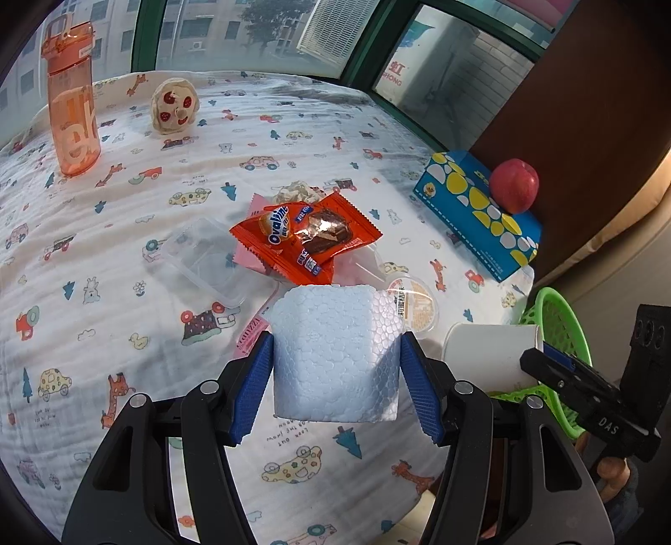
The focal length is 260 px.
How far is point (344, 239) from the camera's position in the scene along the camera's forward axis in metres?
0.215

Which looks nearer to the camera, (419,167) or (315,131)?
(315,131)

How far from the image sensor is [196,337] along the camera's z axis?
182 mm

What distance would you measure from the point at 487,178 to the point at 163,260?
499 millimetres

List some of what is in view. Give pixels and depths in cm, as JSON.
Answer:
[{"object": "desk", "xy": [126, 294], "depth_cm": 17.1}, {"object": "white foam block", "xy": [332, 354], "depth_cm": 10.4}]

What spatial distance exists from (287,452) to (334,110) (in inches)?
24.85

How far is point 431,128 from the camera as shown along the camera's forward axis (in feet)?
3.258

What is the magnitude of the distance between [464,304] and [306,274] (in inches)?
9.12

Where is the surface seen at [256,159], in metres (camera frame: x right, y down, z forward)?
(-0.113, -0.157, 0.325)

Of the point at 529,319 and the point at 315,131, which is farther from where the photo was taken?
the point at 315,131

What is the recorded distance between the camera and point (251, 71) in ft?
1.527

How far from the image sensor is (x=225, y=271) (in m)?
0.223

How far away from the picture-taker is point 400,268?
1.007 feet

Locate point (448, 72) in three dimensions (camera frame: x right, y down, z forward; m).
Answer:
(0.466, -0.833, 0.769)

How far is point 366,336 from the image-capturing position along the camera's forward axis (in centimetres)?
10.8

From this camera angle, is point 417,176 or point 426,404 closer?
point 426,404

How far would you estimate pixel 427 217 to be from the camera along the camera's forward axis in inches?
15.47

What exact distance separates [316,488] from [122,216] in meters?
0.317
